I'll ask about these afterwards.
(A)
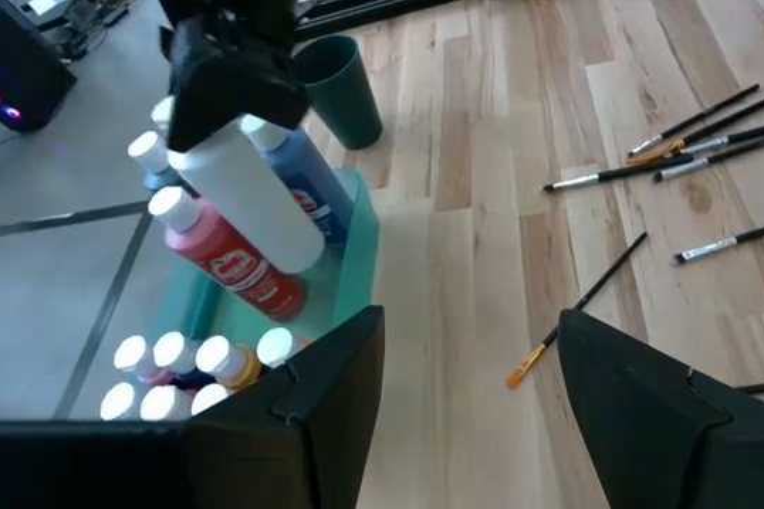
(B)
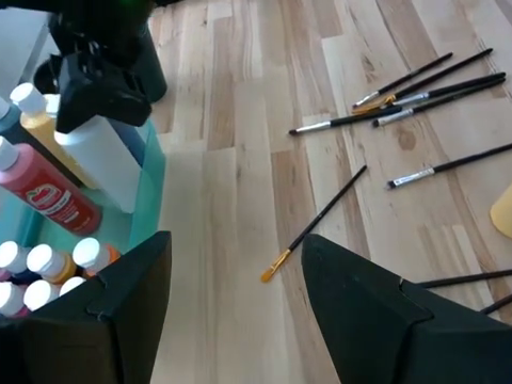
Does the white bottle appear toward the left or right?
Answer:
left
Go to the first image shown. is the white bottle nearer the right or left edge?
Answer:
left
